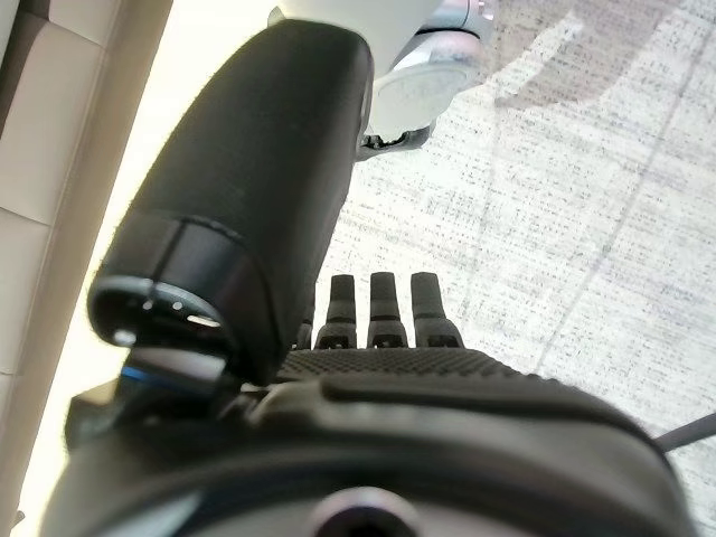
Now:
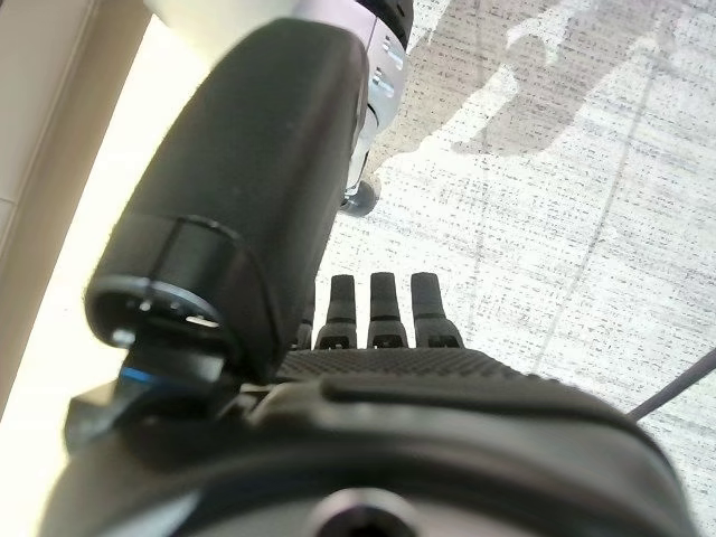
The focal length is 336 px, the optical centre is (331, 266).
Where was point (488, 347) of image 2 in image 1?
hidden
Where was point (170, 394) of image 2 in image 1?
on the gripper
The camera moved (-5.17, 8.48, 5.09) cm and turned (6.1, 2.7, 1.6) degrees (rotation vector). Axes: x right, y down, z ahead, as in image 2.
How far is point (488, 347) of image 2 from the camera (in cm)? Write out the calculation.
Same point in image 1: hidden, so can't triangulate
Depth ~ 67.0 cm
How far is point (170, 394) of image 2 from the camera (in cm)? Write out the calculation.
Same point in image 1: it moves with the camera, so can't triangulate
Depth ~ 5.3 cm
